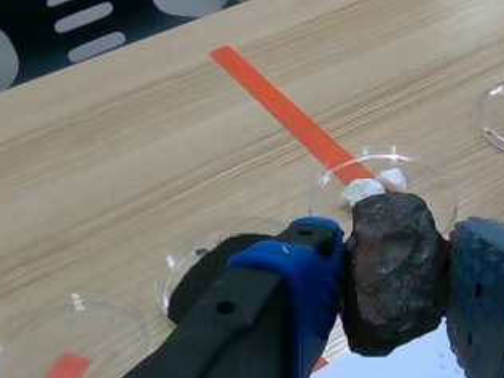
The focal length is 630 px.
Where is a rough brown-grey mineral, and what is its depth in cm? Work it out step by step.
Pixel: (399, 254)
Opposite edges: (392, 350), (400, 193)
Apparent size = sqrt((400 - 392)^2 + (350 - 193)^2) = 157 px
Real size ≈ 3.3 cm
Depth = focal length * real size / apparent size = 630 * 3.3 / 157 = 13.2 cm
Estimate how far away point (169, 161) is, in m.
0.43
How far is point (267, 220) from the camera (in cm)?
38.6
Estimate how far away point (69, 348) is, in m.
0.33
